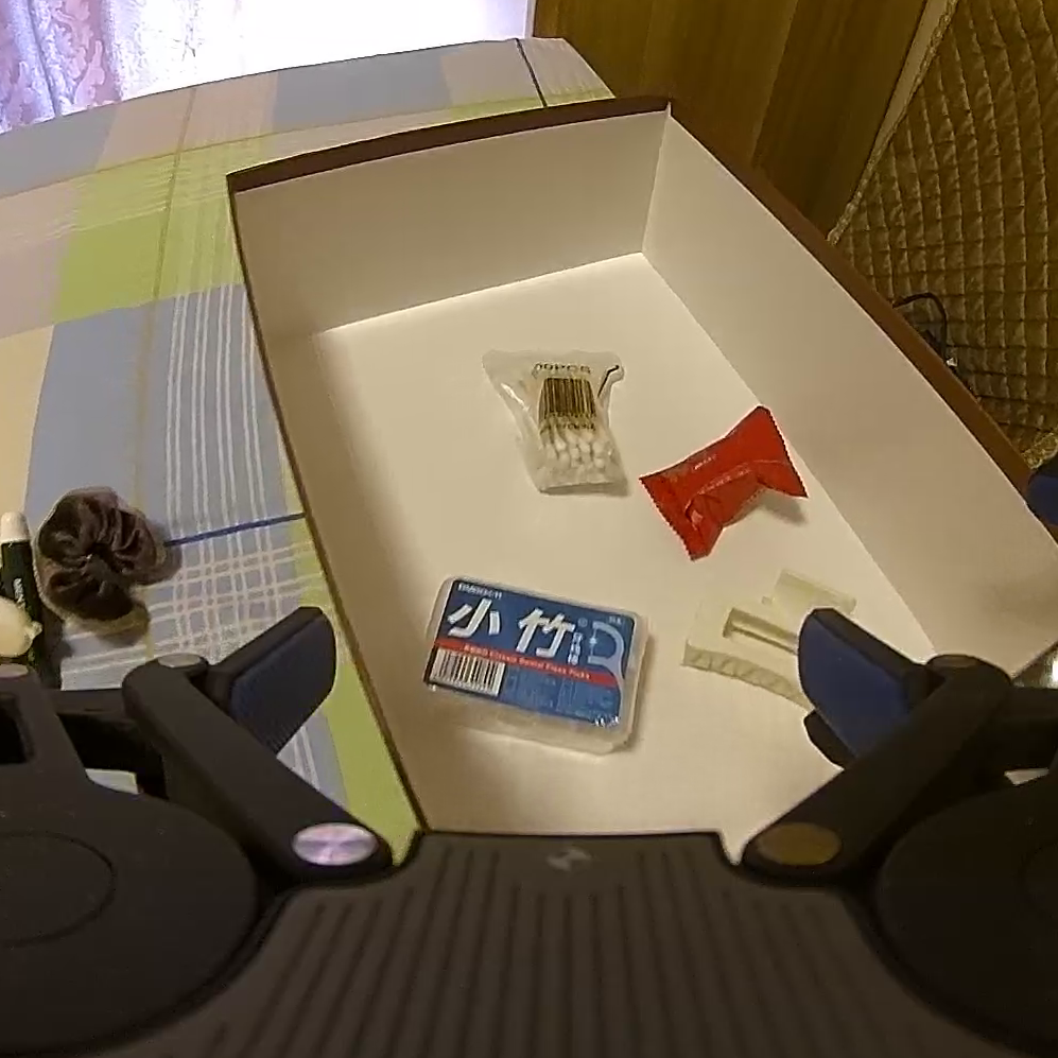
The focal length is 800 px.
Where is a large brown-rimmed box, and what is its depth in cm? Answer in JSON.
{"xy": [584, 225], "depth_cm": 46.2}
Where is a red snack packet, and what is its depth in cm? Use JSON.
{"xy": [707, 488], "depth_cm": 36.3}
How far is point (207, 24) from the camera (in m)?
1.27
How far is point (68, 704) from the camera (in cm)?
8.4
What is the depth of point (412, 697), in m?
0.31
